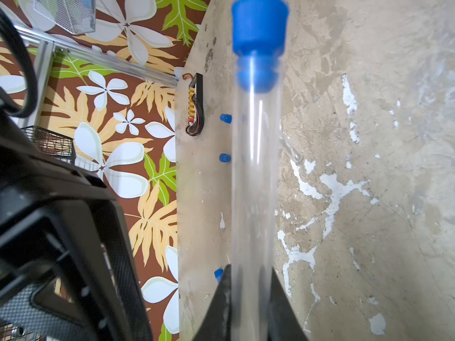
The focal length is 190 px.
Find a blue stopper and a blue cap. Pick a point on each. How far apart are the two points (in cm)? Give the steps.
Blue stopper: pixel (225, 159), depth ≈ 36.4 cm
Blue cap: pixel (256, 36), depth ≈ 4.9 cm
Gap across the image ≈ 4.8 cm
Depth gap = 36.4 − 4.9 = 31.5 cm
Total distance = √(gap across the image² + depth gap²) = √(4.8² + 31.5²) = 31.9 cm
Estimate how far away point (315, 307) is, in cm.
20.1
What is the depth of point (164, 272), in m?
0.589
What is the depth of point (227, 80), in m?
0.404
